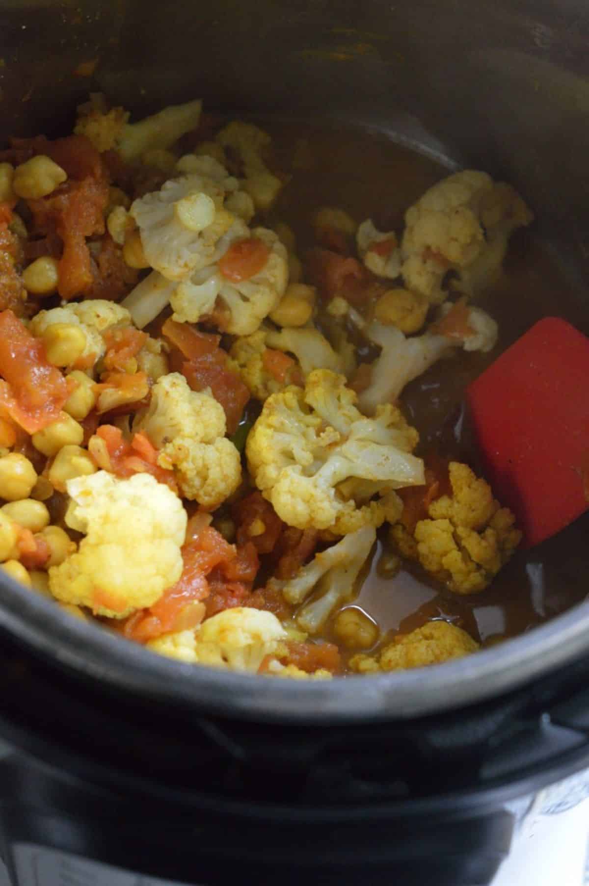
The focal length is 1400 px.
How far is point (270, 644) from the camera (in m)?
0.304
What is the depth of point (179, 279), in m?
0.345
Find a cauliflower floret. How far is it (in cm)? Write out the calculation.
Location: (327, 455)
Edges: (248, 440), (421, 469)
Apparent size = √((421 - 248)² + (469 - 440)²) = 175 px
Physical size ≈ 4.3 cm
Depth = focal length · physical size / apparent size = 1400 · 4.3 / 175 = 34.4 cm
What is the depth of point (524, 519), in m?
0.348
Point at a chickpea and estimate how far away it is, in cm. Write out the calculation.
Location: (402, 309)
Edges: (375, 305), (426, 314)
Apparent size = √((426 - 375)² + (314 - 305)²) = 52 px
Physical size ≈ 1.3 cm
Depth = focal length · physical size / apparent size = 1400 · 1.3 / 52 = 35.0 cm
